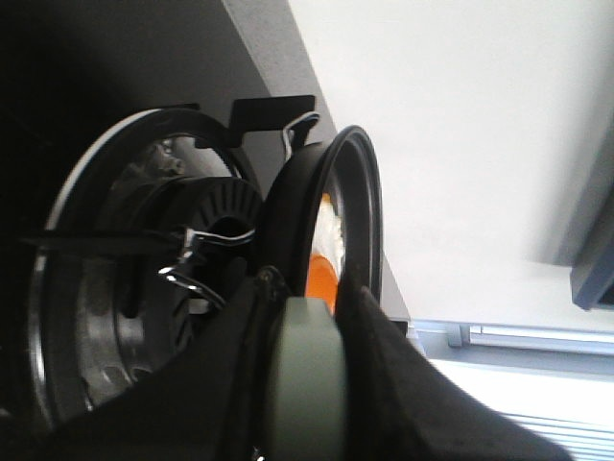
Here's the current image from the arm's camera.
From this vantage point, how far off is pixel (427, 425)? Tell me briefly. Around 6.3 centimeters.
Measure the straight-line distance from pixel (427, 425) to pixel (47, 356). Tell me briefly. The distance is about 14.8 centimeters.
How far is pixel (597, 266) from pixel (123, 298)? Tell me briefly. It comes to 64.7 centimeters.
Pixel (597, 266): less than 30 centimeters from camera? no
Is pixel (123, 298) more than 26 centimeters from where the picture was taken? no
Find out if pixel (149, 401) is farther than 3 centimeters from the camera yes
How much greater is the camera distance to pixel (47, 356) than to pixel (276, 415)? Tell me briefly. It's 7.8 centimeters deeper.
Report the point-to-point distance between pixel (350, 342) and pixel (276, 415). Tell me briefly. Approximately 2.5 centimeters.
